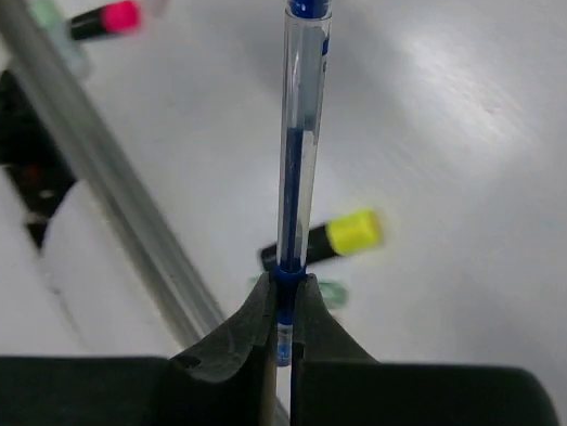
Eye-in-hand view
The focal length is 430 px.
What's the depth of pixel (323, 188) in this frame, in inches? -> 13.0 inches.
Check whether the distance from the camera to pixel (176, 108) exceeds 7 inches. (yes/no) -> Yes.
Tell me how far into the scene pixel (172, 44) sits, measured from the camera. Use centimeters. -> 41.2 centimeters.
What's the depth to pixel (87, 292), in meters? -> 0.502 meters.
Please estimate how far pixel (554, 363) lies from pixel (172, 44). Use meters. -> 0.405 meters.
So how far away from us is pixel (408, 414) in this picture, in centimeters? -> 3.0 centimeters.
